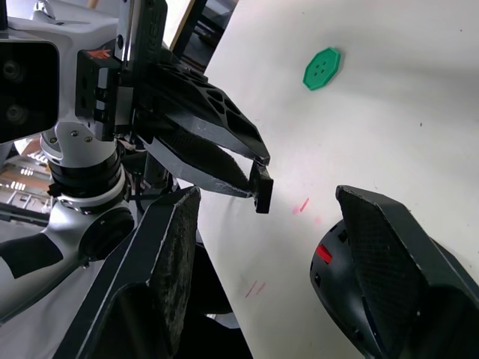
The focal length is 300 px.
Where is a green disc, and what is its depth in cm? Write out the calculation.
Pixel: (322, 69)
Edges: (308, 87), (336, 49)
Apparent size = √((336 - 308)² + (87 - 49)²) = 47 px
Physical size ≈ 4.4 cm
Distance from the camera = focal length · physical size / apparent size = 300 · 4.4 / 47 = 28.1 cm
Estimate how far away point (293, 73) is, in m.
0.35
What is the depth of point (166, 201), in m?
0.09
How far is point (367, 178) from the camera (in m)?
0.22
